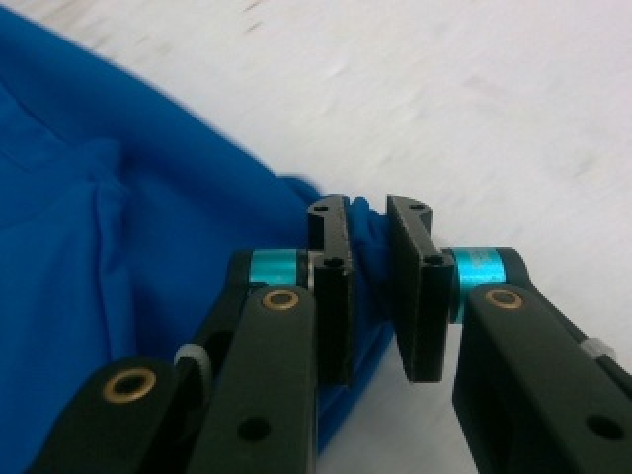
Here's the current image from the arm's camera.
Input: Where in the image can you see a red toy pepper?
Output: No red toy pepper in view.
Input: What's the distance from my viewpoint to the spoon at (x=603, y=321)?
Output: Can't see any spoon.
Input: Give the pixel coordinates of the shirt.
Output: (x=24, y=257)
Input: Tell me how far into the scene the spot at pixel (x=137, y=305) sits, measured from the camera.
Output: About 0.116 metres.
